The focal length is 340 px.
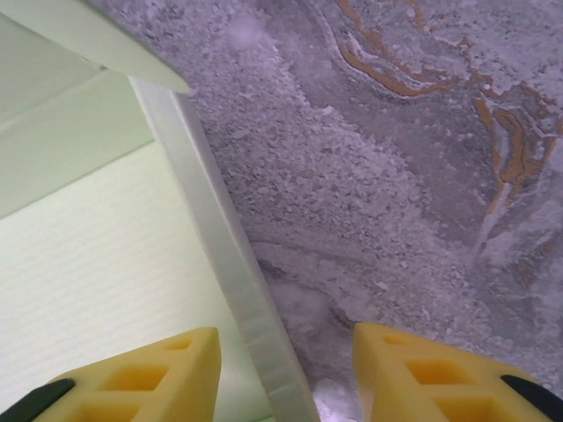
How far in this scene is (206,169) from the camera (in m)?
0.087

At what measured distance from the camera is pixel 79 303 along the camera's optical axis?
0.122 m

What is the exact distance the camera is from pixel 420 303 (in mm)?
105

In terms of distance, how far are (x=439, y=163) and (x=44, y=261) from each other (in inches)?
5.50

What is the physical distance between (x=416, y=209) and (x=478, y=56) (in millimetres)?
51

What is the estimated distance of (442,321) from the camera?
104mm

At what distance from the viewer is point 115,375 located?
0.068 m

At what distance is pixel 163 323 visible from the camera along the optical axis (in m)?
0.118

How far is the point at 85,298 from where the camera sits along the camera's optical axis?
0.121 metres

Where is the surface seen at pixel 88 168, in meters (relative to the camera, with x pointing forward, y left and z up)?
(0.118, 0.067, 0.015)

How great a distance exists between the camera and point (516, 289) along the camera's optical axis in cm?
10.1

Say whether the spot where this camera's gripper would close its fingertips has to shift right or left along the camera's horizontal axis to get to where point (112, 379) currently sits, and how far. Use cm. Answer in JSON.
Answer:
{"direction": "left", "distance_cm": 3.5}

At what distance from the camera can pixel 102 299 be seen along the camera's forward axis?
0.121 m

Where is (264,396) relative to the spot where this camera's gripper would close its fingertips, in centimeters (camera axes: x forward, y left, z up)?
(2.0, 0.7, -2.6)

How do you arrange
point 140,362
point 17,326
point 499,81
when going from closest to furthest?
point 140,362 < point 499,81 < point 17,326

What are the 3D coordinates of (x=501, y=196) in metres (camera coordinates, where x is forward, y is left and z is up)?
(0.103, -0.066, 0.004)

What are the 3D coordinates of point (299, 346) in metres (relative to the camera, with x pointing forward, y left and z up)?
(0.111, -0.005, -0.044)

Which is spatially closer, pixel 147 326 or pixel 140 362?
pixel 140 362

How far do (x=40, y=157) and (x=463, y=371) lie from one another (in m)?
0.126

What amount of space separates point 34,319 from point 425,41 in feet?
0.540

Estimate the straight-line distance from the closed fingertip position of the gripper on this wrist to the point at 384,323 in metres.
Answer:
0.034

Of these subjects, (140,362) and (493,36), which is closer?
(140,362)

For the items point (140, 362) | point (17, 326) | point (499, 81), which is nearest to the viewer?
point (140, 362)

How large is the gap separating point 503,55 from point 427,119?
1.14 inches

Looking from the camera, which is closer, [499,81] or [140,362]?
[140,362]

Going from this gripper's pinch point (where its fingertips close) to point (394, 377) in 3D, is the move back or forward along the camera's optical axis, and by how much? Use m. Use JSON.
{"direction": "back", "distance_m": 0.029}

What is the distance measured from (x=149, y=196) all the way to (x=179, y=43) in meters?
0.055
